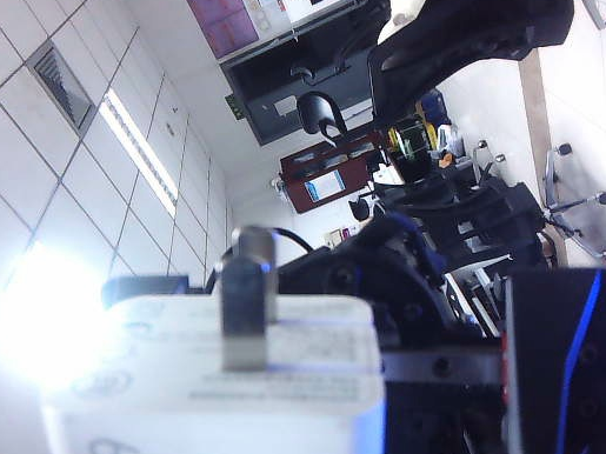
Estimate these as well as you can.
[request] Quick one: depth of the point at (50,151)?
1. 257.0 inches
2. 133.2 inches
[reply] 2. 133.2 inches
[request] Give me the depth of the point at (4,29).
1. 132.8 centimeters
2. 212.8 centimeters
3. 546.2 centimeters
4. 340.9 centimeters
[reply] 4. 340.9 centimeters
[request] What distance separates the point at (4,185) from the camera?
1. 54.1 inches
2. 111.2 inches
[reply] 2. 111.2 inches
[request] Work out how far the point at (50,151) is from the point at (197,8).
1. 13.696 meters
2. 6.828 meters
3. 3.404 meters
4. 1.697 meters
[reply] 3. 3.404 meters
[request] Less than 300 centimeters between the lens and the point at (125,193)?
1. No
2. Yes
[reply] 1. No
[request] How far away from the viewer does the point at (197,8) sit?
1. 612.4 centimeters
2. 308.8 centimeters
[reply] 1. 612.4 centimeters
